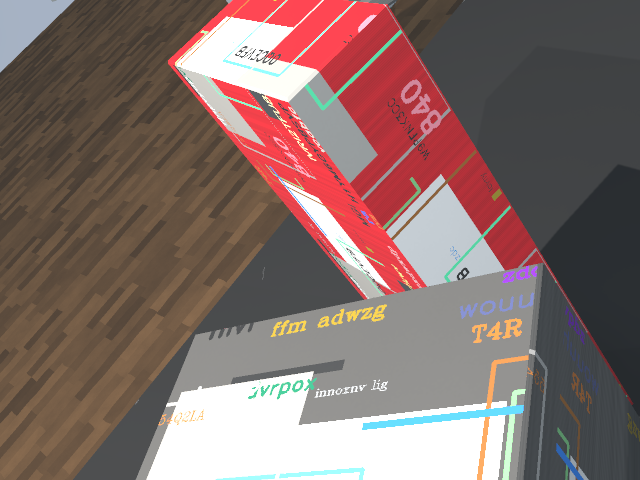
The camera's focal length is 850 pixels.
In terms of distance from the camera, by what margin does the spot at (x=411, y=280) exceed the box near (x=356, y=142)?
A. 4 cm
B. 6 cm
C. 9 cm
A
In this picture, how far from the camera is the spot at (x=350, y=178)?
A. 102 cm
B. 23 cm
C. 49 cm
B
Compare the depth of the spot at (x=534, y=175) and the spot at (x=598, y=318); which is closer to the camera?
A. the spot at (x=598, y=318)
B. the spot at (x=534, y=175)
A
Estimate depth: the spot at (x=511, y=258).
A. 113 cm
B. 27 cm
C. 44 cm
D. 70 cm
B
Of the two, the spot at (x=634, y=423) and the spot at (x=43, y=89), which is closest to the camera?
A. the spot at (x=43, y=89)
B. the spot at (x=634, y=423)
B
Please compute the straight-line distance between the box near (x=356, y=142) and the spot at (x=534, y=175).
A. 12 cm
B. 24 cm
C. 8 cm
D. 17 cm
B
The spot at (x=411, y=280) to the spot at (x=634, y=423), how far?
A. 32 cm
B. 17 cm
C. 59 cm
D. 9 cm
D
